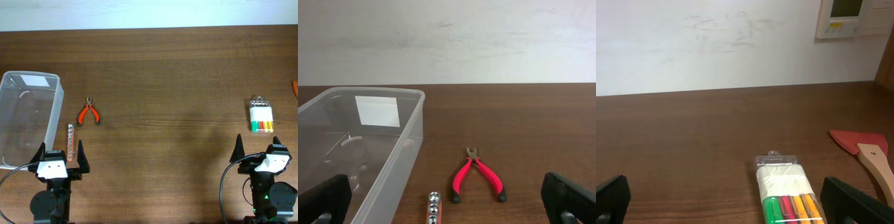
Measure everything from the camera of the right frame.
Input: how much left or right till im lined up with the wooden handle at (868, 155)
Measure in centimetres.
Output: right: 23.9
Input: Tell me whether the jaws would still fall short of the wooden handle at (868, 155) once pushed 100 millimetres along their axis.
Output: yep
